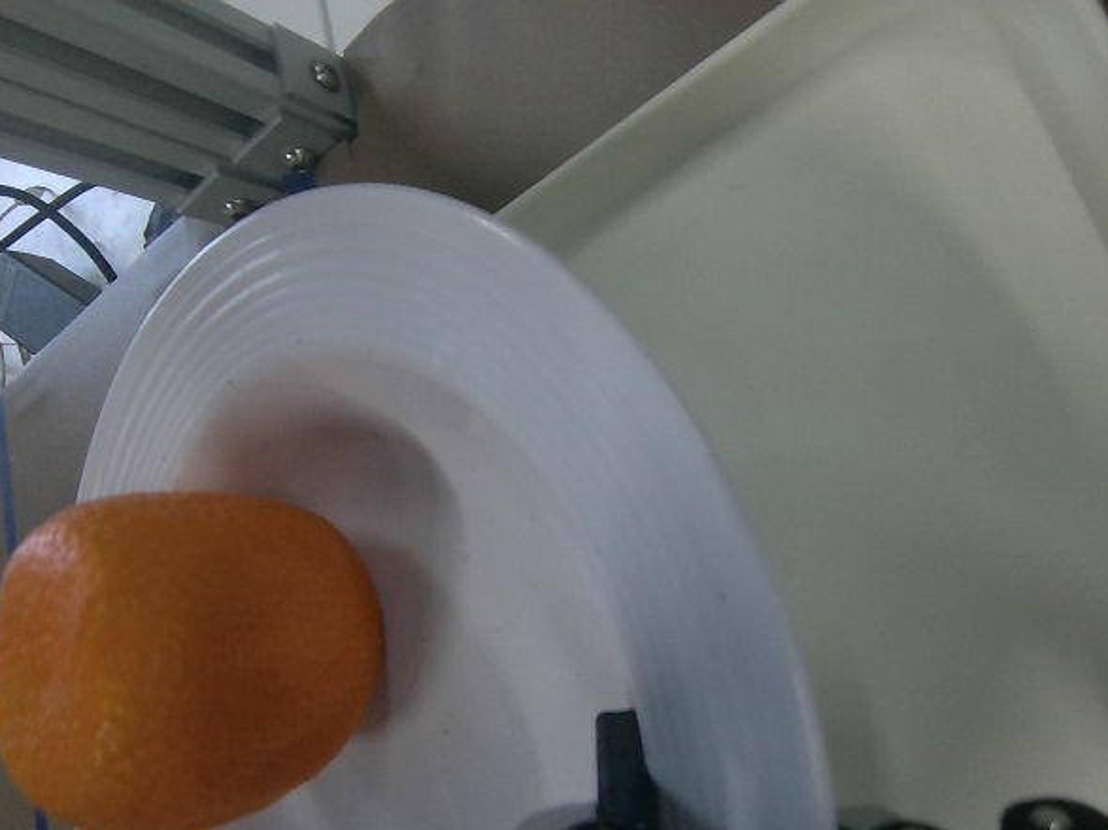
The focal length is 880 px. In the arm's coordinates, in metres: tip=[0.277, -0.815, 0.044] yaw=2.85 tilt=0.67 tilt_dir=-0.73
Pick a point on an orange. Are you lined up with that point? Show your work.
Orange: at (182, 663)
Where the gripper would land if it went straight down: (745, 739)
Gap right in the image ≈ -0.067 m
Gap up in the image ≈ 0.021 m
Image right, in the arm's axes = (cos(yaw), sin(yaw)) = (cos(2.85), sin(2.85)) = (-0.958, 0.287)
Image up, in the arm's axes = (-sin(yaw), cos(yaw)) = (-0.287, -0.958)
Move = gap right × image right + gap up × image up = -0.067 × (-0.958, 0.287) + 0.021 × (-0.287, -0.958) = (0.058, -0.039) m
Target = tip + move = (0.277, -0.815) + (0.058, -0.039) = (0.335, -0.854) m
Length of the move = √(0.058² + (-0.039)²) = 0.070 m
Lined up (within 0.02 m)? 0.070 ≥ 0.02, so no
